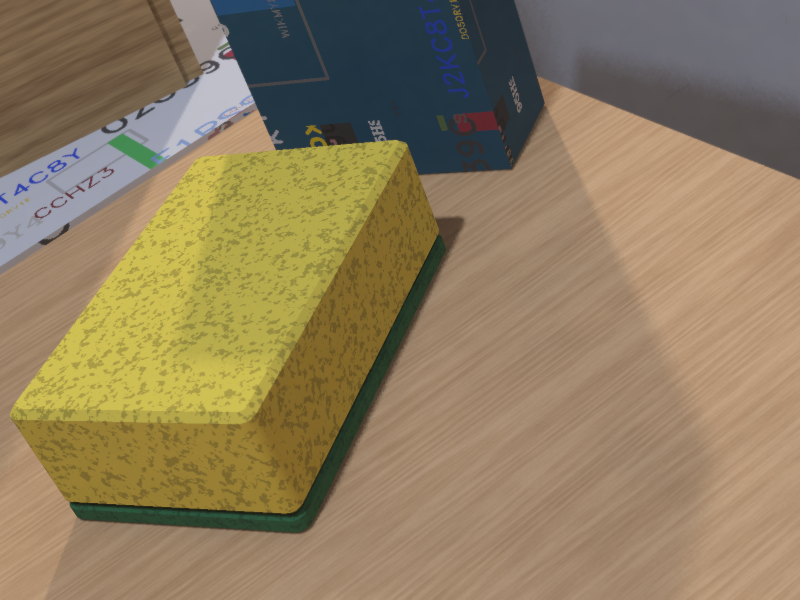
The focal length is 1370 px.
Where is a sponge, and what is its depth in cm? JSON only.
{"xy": [238, 341], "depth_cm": 34.1}
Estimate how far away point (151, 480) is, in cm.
34.6
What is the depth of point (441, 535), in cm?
32.5
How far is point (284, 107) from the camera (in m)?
0.46
